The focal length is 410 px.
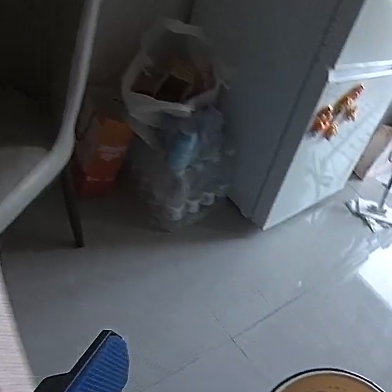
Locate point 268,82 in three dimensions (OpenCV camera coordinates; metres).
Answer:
(0.181, -0.295, 1.015)

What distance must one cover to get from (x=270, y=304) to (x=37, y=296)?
0.629m

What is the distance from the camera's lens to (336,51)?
828 millimetres

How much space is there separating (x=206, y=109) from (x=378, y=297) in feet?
2.551

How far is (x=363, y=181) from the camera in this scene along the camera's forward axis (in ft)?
5.072

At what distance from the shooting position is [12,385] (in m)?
0.178

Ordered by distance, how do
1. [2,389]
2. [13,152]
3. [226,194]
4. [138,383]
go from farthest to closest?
[226,194] → [138,383] → [13,152] → [2,389]

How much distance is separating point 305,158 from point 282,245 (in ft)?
0.999

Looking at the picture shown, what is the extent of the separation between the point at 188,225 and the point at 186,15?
0.644 m

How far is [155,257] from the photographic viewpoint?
112.7 cm

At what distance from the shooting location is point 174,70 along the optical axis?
1110 millimetres

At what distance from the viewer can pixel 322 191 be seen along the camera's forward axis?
1.336 meters

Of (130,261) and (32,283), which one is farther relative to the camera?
(130,261)

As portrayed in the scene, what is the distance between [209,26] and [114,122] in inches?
15.24

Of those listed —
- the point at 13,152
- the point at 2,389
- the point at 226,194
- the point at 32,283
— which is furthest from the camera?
the point at 226,194

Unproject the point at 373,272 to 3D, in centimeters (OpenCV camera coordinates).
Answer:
(57.8, 25.4, 122.9)

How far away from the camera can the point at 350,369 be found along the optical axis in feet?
3.186

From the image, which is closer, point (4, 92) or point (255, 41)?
point (4, 92)

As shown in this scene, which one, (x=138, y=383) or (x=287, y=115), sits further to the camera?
(x=287, y=115)

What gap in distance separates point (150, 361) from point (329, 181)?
0.818 metres

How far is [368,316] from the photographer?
1104 mm

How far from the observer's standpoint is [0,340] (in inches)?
7.65

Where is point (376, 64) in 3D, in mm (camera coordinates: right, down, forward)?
(458, -356, 957)
